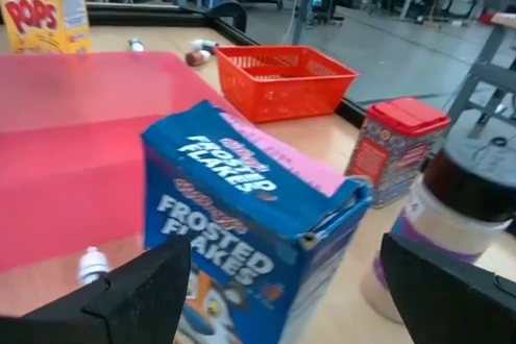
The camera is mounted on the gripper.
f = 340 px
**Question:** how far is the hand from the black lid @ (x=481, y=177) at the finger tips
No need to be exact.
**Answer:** approx. 4 inches

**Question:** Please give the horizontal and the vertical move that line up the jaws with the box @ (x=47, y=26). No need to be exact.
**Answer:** left: 9 inches and up: 4 inches

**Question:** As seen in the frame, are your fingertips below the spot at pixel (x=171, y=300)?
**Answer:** no

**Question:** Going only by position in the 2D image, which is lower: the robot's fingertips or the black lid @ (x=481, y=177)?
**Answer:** the robot's fingertips

